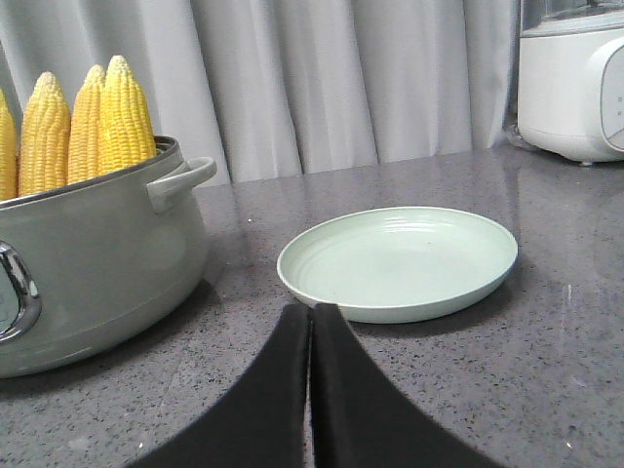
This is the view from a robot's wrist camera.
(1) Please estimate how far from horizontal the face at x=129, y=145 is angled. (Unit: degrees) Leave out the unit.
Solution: 65
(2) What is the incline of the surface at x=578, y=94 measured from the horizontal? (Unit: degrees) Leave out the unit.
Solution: 90
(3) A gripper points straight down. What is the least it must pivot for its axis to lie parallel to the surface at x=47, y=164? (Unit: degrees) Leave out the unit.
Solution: 25
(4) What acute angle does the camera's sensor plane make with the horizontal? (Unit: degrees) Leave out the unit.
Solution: 69
